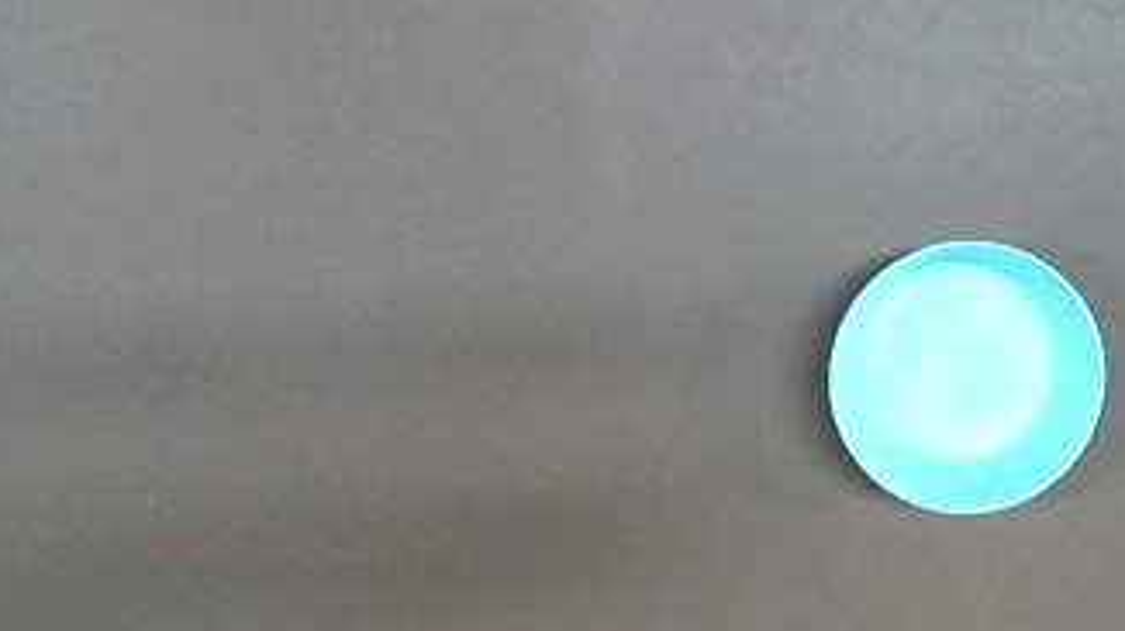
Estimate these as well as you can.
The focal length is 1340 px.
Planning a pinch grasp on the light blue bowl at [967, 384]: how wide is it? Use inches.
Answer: 4.8 inches, roughly.
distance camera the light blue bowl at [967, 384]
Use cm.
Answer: Approximately 61.1 centimeters.
